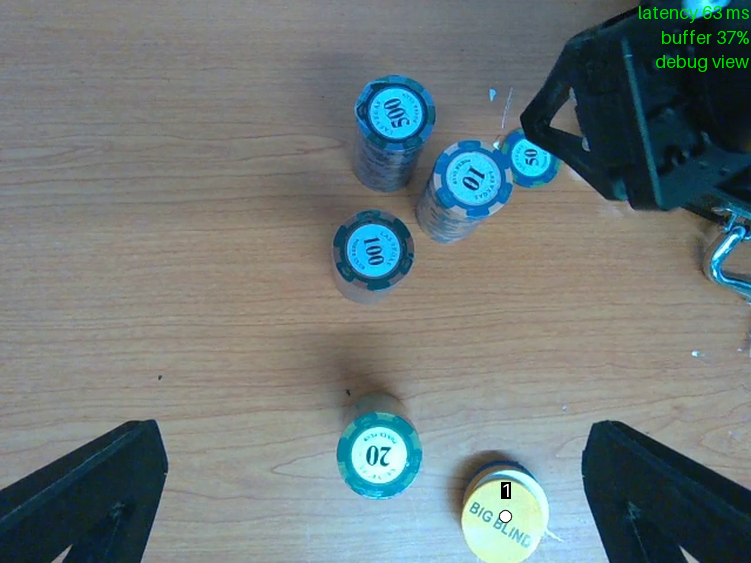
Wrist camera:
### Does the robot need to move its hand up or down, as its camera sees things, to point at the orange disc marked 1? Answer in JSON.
{"estimate": "down"}

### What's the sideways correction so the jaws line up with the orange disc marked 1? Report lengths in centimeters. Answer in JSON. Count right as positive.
{"right_cm": 7.5}

